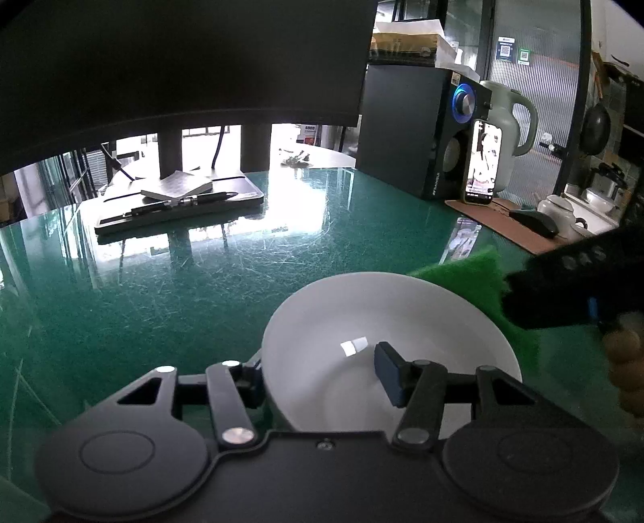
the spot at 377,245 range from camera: 0.302 m.
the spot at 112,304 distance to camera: 0.183 m.
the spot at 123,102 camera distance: 0.232 m.
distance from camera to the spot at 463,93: 0.366 m.
